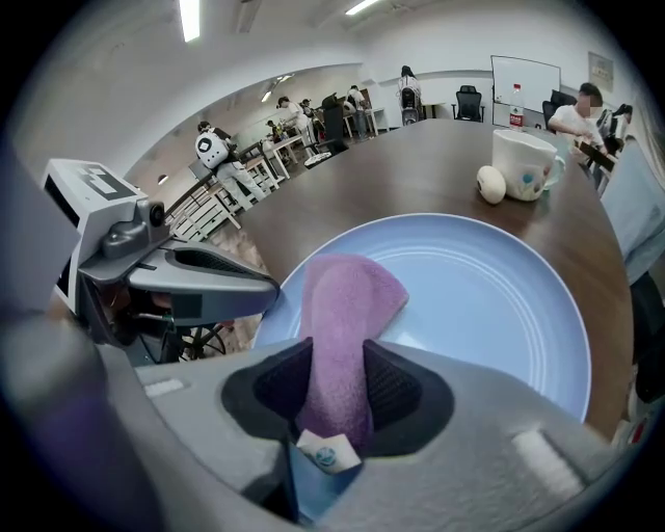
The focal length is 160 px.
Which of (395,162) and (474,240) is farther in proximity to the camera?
(395,162)

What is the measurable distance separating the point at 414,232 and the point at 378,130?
5.546 m

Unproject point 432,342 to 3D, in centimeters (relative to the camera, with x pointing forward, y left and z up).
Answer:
(9.9, -7.3, -6.0)

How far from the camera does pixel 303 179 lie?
448mm

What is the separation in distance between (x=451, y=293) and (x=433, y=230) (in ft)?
0.203

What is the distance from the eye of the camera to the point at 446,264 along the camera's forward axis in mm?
126

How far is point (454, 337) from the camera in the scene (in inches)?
3.74

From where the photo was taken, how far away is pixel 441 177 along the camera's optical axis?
236mm

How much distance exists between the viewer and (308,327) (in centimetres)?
10.5

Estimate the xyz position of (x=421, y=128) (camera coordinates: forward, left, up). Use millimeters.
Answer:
(547, -403, 629)

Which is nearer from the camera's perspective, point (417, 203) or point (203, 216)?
point (417, 203)

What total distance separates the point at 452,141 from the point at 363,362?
0.617m

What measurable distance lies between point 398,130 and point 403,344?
90.5 cm

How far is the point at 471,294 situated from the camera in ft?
0.344

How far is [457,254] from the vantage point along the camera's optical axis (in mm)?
124

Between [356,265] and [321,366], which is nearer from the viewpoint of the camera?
[321,366]

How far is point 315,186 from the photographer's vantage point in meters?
0.372

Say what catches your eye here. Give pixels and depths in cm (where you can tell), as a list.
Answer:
- plate [488, 302]
- cloth [348, 302]: 10.2 cm
